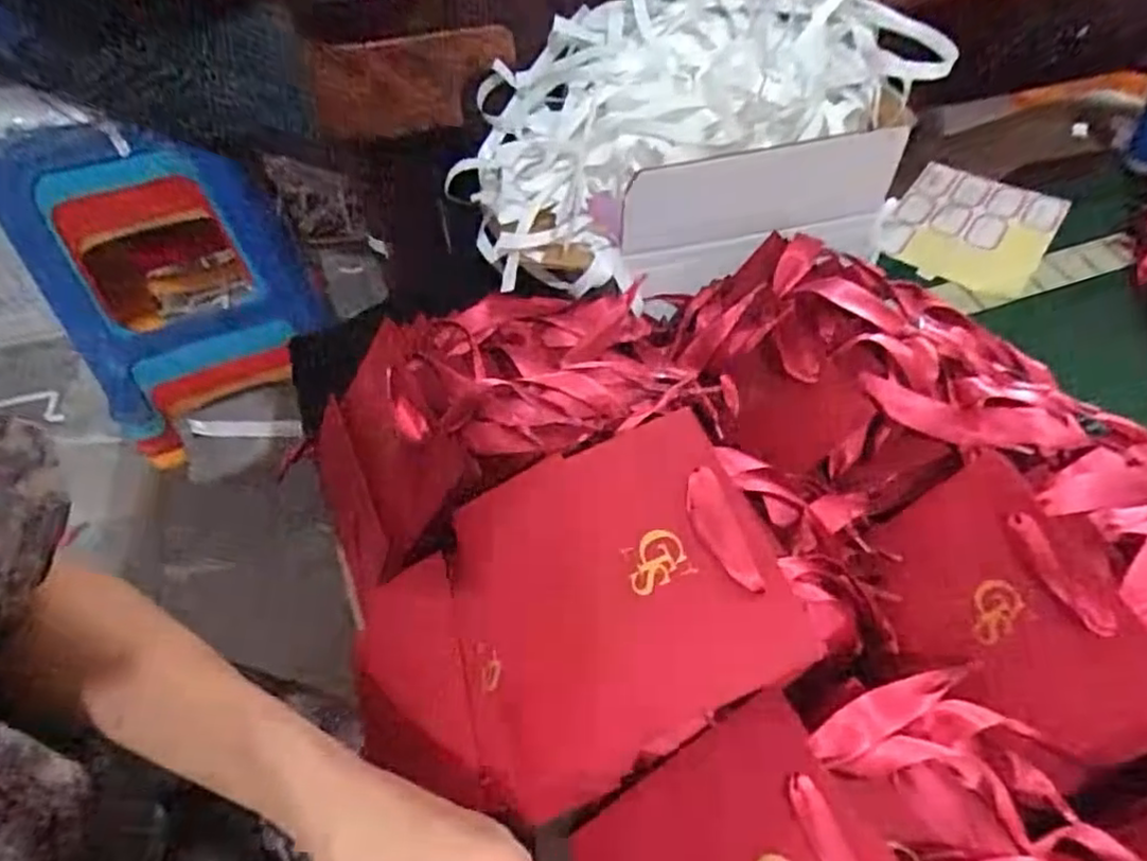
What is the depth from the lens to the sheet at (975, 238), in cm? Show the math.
Edge pixels: (887, 204), (1047, 251)
Physical size parallel to the image plane ≈ 15.8 cm
Size in pixels = √((1047 − 887)² + (251 − 204)²) = 167 px
Focal length ≈ 700 px
Depth = focal length × physical size ÷ size in pixels = 700 × 15.8 ÷ 167 = 66.2 cm
